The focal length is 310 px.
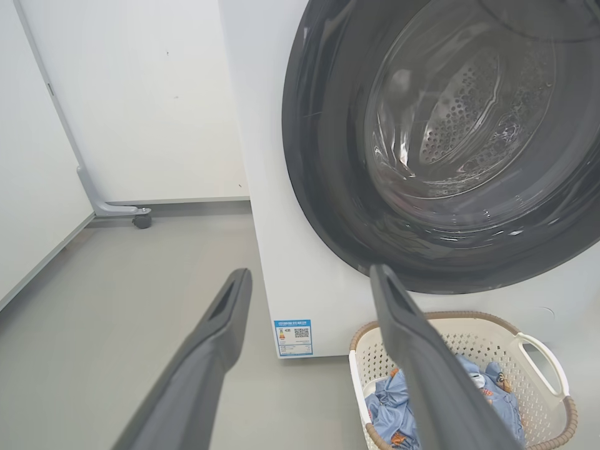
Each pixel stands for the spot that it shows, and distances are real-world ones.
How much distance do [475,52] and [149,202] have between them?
95.9 centimetres

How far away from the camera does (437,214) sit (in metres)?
0.451

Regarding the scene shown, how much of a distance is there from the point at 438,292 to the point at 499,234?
0.392ft

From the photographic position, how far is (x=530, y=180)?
0.426 metres

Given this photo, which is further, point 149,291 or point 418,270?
point 149,291

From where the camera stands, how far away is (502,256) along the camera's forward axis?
1.394 ft

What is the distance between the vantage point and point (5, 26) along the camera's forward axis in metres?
0.675

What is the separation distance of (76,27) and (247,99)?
28.32 inches

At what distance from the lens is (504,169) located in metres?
0.430

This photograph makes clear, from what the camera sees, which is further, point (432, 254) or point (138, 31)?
point (138, 31)

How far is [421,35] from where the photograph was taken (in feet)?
1.085

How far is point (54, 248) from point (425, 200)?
927 millimetres

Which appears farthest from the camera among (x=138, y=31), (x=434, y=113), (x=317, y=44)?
(x=138, y=31)

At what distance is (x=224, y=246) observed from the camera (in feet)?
3.089

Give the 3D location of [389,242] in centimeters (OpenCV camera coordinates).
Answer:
(12.3, 2.5, 42.4)

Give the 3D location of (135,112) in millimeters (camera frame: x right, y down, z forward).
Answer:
(-452, -308, 848)

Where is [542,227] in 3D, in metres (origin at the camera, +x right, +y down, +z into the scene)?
(0.333, 0.004, 0.410)

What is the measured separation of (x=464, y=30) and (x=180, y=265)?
816mm

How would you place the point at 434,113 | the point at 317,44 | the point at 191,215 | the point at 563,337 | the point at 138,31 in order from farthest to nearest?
the point at 191,215
the point at 138,31
the point at 563,337
the point at 434,113
the point at 317,44

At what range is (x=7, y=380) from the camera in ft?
1.872

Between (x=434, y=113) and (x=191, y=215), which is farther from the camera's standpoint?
(x=191, y=215)

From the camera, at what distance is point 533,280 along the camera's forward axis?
50.2 centimetres

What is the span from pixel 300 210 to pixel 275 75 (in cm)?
16.3
